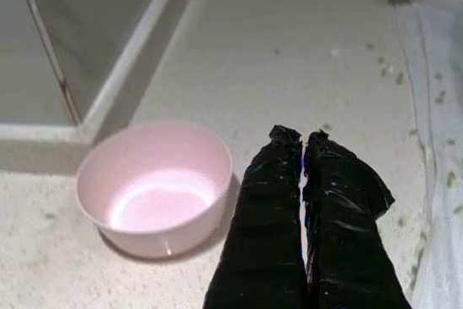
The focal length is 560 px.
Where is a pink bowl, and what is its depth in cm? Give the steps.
Pixel: (154, 173)
Edges: (77, 190), (227, 190)
Span in pixels = 227 − 77 = 150 px
Real span ≈ 11.4 cm
Distance from the camera = focal length × real span ÷ span in pixels = 560 × 11.4 ÷ 150 = 42.6 cm
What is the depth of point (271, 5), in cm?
67.4
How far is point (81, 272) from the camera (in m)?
0.412
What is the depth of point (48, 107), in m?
0.450
